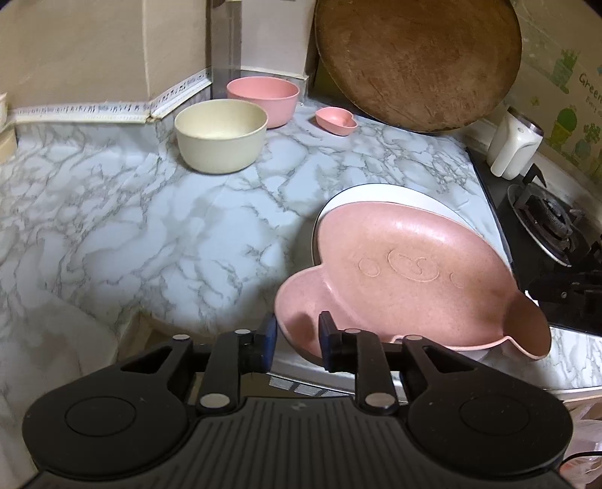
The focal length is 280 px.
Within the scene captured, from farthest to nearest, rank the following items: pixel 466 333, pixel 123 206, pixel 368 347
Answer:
pixel 123 206
pixel 466 333
pixel 368 347

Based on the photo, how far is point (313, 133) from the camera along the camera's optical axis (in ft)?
1.362

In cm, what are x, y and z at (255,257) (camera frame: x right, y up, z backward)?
(-3.8, -0.6, -25.3)

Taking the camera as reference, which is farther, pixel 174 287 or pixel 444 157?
pixel 444 157

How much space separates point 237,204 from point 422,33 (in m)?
0.410

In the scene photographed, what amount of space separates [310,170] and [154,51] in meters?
0.255

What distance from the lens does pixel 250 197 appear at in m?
0.302

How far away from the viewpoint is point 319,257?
0.191 meters

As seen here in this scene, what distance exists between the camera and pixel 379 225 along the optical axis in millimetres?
248

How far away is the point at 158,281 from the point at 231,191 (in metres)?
0.131

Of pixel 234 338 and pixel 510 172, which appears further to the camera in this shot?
pixel 510 172

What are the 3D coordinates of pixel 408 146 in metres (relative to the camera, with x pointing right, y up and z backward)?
(0.194, 0.182, -0.445)

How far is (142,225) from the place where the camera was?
0.256 metres

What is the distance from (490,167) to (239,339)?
0.576m

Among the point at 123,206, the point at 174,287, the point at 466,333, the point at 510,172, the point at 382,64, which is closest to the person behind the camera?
the point at 466,333

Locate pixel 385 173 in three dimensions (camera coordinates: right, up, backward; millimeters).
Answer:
(123, 109, -374)

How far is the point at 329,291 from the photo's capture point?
0.179m

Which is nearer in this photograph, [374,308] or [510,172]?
[374,308]

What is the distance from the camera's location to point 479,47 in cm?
31.1

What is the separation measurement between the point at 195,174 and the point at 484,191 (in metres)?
0.459

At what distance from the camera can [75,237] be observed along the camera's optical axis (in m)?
0.232

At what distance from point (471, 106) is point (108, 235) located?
2.000 ft

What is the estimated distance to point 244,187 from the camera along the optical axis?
0.311 m
